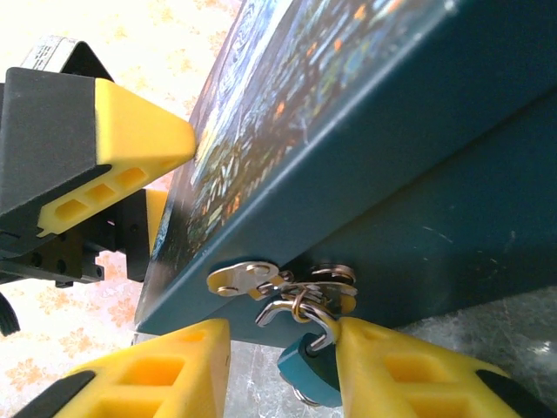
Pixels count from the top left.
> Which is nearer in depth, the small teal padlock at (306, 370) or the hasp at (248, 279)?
hasp
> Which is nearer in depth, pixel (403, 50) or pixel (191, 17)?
pixel (403, 50)
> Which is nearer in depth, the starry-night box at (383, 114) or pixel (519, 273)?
starry-night box at (383, 114)
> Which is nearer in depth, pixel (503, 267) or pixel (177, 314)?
pixel (503, 267)
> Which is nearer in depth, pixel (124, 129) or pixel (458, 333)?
pixel (458, 333)
